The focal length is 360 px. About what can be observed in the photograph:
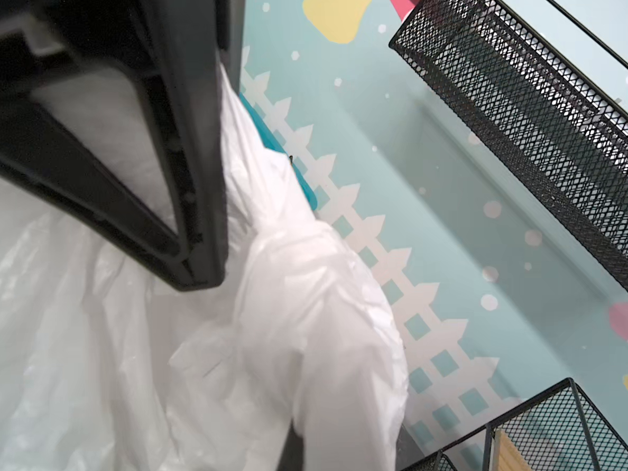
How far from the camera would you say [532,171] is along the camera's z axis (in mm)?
293

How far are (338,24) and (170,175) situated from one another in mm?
528

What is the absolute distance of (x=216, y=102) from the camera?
81mm

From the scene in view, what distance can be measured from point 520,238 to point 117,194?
487mm

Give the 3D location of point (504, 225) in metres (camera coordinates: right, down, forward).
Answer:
(0.254, -0.013, 0.463)

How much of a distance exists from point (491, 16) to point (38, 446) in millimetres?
353

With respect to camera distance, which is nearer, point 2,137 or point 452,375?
point 2,137

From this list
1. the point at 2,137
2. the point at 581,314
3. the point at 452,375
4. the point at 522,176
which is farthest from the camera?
the point at 452,375

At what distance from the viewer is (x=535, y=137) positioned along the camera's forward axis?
0.938ft

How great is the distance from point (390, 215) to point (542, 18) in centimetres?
30.4

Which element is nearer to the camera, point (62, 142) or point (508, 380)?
point (62, 142)

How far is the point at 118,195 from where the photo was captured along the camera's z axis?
9.1 centimetres

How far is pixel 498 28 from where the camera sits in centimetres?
27.2

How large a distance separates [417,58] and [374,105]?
198 millimetres

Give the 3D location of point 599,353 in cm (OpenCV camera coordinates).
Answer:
(35.4, 13.5, 44.1)

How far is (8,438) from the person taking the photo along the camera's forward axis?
0.095m

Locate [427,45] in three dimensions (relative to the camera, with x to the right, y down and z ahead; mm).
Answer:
(106, -166, 308)

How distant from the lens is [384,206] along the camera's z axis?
535 mm

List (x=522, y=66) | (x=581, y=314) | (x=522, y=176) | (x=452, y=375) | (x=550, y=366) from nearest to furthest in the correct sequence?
(x=522, y=66), (x=522, y=176), (x=581, y=314), (x=550, y=366), (x=452, y=375)

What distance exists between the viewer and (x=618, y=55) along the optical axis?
359 mm

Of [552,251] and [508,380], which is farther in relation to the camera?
[508,380]

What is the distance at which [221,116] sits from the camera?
0.089 metres

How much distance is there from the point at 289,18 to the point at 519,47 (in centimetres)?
39.7
